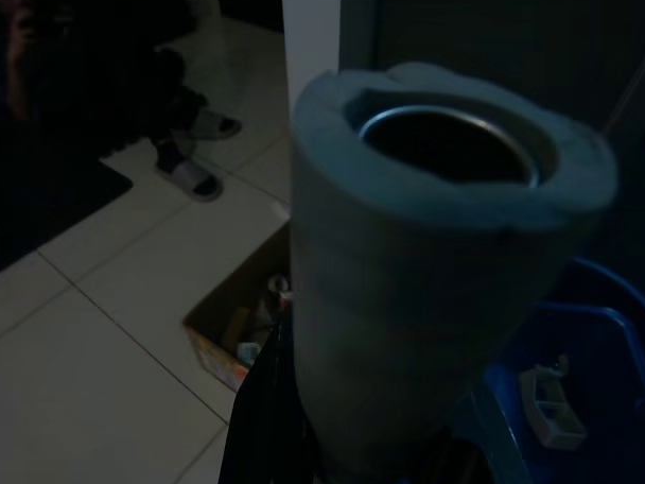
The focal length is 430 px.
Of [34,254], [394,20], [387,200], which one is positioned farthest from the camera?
[34,254]

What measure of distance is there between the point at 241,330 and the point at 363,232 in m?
0.948

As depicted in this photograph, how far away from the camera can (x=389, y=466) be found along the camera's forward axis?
0.067 meters

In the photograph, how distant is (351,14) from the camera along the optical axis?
2.733 feet

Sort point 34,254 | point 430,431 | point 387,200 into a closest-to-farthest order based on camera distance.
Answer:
1. point 387,200
2. point 430,431
3. point 34,254

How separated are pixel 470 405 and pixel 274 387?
32mm

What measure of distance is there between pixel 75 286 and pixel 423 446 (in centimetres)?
123.4

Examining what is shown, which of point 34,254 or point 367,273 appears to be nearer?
point 367,273

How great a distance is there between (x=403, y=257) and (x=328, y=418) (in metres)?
0.034

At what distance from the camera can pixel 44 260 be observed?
45.91 inches

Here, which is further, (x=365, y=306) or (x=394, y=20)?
(x=394, y=20)

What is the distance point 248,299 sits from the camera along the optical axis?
994 mm

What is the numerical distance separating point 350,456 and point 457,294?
38 mm

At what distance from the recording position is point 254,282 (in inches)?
38.87

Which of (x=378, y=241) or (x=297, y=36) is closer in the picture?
(x=378, y=241)

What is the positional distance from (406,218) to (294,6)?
947 millimetres

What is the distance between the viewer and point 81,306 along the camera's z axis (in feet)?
3.502

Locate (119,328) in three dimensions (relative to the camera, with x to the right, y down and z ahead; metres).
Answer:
(-0.484, 0.206, 1.027)

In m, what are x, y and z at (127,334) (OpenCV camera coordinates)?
(-0.458, 0.218, 1.014)

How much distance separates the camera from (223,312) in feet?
3.076

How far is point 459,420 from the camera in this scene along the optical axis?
0.215 ft

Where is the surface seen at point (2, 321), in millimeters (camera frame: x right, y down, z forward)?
(-770, 191, 1033)

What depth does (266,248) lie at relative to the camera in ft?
3.206
